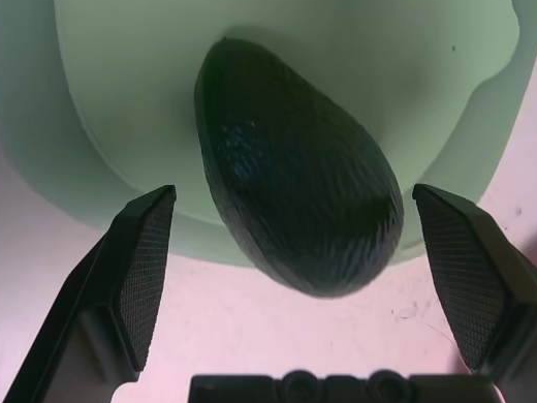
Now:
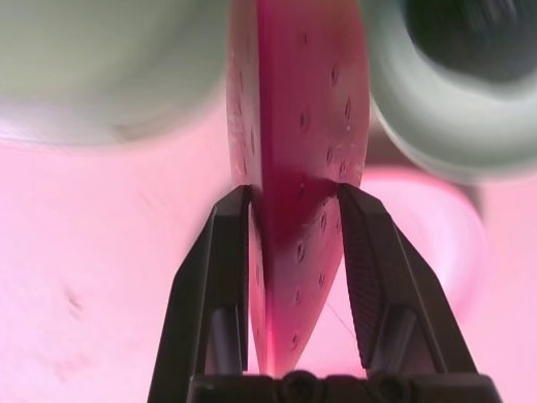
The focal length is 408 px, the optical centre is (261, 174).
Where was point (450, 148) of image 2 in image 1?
out of view
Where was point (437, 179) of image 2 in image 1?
out of view
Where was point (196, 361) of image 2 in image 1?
on the gripper
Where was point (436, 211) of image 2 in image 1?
out of view
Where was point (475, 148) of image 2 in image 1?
out of view
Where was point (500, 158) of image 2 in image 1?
out of view
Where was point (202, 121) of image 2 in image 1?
hidden
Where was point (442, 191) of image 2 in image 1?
out of view
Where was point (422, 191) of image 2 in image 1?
out of view
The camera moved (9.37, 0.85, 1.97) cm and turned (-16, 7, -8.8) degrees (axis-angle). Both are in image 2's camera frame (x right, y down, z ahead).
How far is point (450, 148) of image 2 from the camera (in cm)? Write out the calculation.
Match in image 1: out of view, so can't triangulate
Depth ≈ 19.3 cm
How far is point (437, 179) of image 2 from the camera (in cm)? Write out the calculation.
Match in image 1: out of view, so can't triangulate
Depth ≈ 20.2 cm
